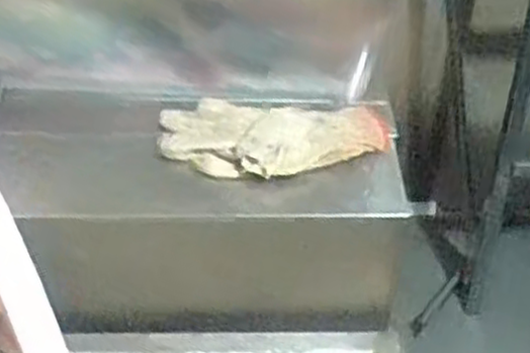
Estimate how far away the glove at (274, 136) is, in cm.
68.1
